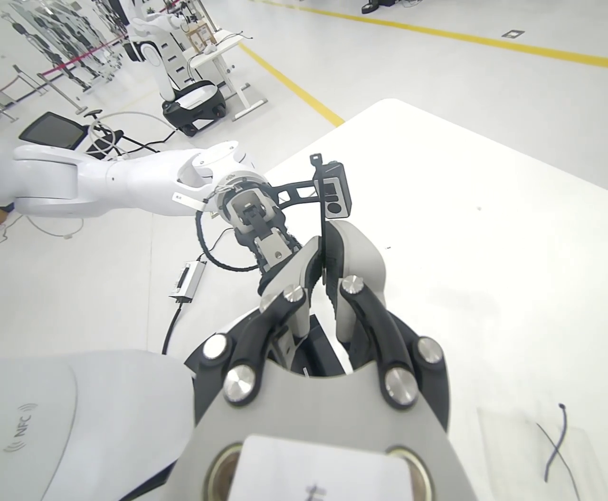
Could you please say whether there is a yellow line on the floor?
Yes, there is.
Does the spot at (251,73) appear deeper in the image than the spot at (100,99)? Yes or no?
no
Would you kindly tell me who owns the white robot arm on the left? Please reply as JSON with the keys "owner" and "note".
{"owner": null, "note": "The photo does not show who owns the robot arm, so I can't tell."}
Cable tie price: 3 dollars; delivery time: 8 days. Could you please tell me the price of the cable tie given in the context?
3 dollars.
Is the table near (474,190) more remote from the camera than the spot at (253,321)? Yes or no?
yes
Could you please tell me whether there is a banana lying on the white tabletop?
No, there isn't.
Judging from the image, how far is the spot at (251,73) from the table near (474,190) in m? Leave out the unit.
3.71
